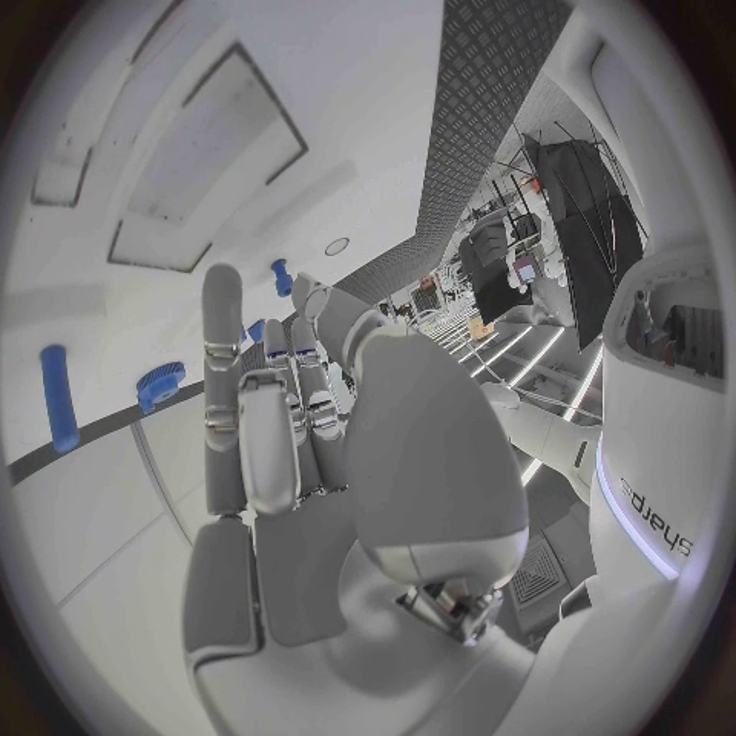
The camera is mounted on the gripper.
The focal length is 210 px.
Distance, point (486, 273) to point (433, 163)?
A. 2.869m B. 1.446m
A.
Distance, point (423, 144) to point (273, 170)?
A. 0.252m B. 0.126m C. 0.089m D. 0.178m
C.
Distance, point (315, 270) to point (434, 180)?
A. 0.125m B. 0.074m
A.
